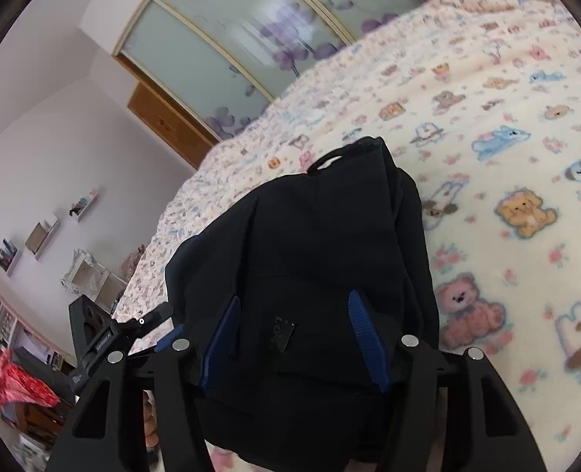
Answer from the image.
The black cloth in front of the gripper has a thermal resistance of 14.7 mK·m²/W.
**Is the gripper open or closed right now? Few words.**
It's open

**How far back from the lens is pixel <372, 255>?**
0.121m.

**From where this photo was taken, how far away is pixel <460, 193>?**
0.120m.

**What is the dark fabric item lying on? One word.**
Bed

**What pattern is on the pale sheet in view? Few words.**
Small teddy bears

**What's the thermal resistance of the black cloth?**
The black cloth's thermal resistance is 14.7 mK·m²/W.

